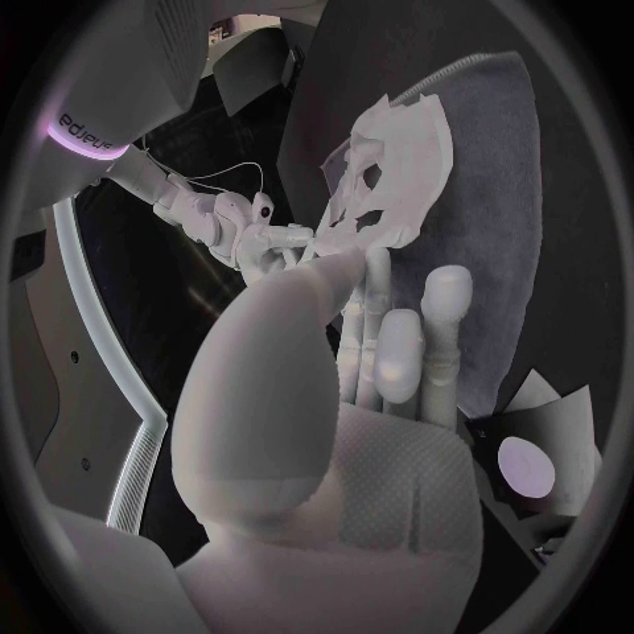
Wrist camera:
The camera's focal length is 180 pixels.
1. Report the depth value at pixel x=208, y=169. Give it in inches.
34.9
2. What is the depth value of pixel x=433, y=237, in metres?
0.142
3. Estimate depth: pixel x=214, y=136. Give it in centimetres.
83.7
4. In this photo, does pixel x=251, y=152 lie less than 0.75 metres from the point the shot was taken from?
no
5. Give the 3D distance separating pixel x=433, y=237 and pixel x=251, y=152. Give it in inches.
50.5
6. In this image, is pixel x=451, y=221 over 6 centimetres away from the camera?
yes
